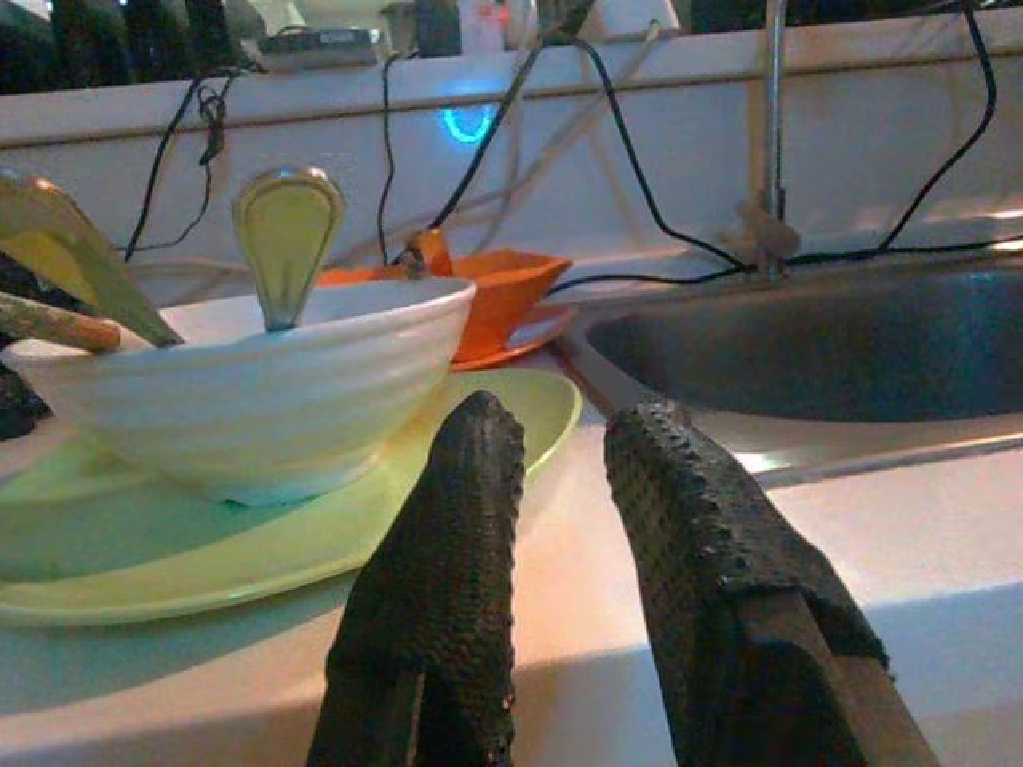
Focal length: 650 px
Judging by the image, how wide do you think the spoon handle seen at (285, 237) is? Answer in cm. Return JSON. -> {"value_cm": 2.8}
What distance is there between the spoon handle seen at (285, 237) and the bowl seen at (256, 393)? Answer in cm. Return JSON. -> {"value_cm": 4.5}
